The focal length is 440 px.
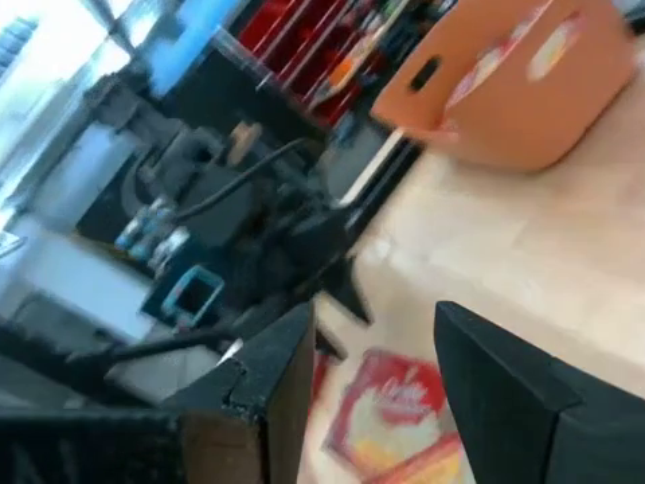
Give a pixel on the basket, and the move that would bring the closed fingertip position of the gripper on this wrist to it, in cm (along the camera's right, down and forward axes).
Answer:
[511, 81], offset (14.1, -15.0, 24.0)

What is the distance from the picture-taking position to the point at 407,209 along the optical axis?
604 millimetres

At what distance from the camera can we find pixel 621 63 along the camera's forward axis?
0.37 meters

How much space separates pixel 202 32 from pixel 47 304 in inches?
127.19

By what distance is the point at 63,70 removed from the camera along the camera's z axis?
3855mm

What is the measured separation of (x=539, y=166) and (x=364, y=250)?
289 millimetres

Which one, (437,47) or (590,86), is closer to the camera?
(590,86)

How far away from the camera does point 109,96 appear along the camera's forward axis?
1.685ft

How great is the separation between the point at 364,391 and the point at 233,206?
0.21 m

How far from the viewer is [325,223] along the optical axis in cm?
39.1

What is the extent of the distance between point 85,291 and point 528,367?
17.467 ft

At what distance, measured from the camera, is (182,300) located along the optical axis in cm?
257.6

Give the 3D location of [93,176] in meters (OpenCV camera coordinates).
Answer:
(-2.269, -0.644, 4.333)

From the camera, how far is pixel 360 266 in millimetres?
616

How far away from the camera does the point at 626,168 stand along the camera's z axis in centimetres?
33.3

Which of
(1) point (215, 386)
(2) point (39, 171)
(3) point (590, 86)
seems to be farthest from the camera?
(2) point (39, 171)

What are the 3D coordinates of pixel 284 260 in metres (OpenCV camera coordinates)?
(-0.035, 0.017, 0.404)

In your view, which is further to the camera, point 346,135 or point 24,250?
point 24,250
